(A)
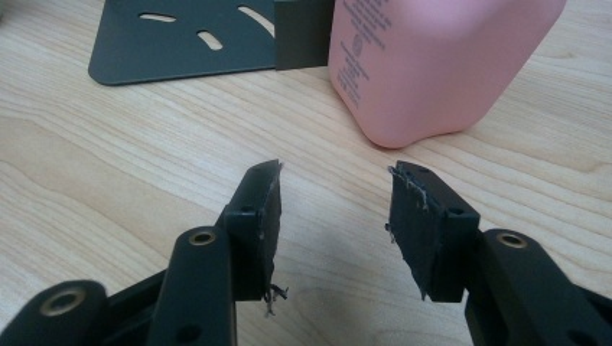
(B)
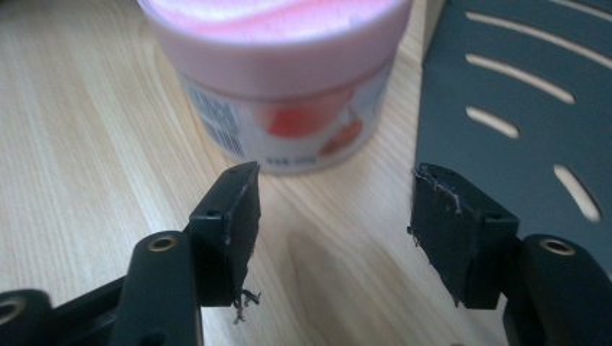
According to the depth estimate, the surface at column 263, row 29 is 84 mm from the camera.
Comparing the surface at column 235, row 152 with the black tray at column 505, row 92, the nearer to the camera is the surface at column 235, row 152.
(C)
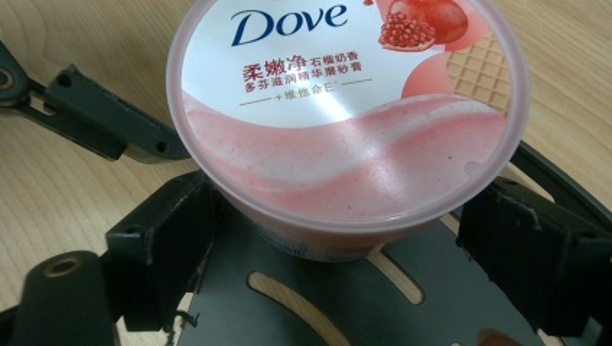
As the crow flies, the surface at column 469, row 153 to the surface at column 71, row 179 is 191 mm.
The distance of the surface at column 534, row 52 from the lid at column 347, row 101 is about 204 mm.
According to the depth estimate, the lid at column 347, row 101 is 71 mm from the camera.
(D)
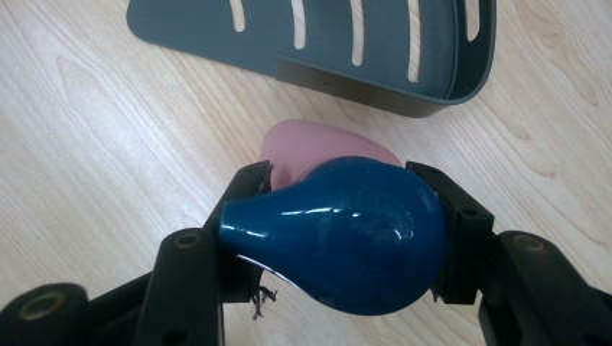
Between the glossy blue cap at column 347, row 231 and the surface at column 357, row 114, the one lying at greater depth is the surface at column 357, row 114.
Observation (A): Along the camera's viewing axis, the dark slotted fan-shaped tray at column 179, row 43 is 189 mm out.
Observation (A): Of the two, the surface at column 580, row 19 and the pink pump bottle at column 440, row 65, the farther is the surface at column 580, row 19.
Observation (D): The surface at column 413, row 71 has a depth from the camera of 216 mm.
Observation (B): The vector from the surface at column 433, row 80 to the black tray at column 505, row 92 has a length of 37 mm.
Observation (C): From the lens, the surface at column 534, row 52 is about 204 mm away.
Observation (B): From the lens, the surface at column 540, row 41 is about 180 mm away.
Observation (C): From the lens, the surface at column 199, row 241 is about 78 mm away.
